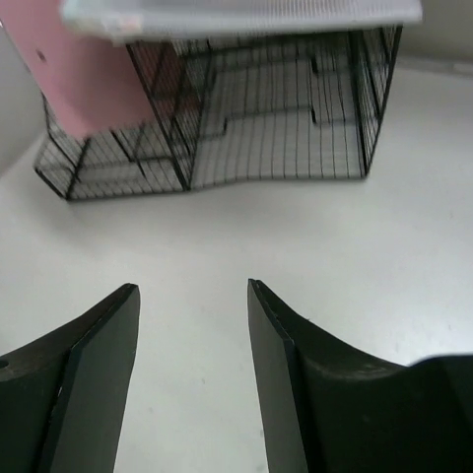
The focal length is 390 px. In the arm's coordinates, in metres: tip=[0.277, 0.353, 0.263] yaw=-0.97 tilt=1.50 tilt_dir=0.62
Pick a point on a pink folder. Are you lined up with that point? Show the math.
Pink folder: pixel (88, 79)
Spot straight below the gripper: (270, 417)
Gap right in the image ≈ -0.113 m
Gap up in the image ≈ 0.249 m
Image right, in the arm's axes = (cos(yaw), sin(yaw)) = (cos(-0.97), sin(-0.97)) = (0.565, -0.825)
Image up, in the arm's axes = (-sin(yaw), cos(yaw)) = (0.825, 0.565)
Move = gap right × image right + gap up × image up = -0.113 × (0.565, -0.825) + 0.249 × (0.825, 0.565) = (0.142, 0.234) m
Target = tip + move = (0.277, 0.353) + (0.142, 0.234) = (0.419, 0.587) m
Length of the move = √(0.142² + 0.234²) = 0.274 m
Lined up (within 0.02 m)? 0.274 ≥ 0.02, so no
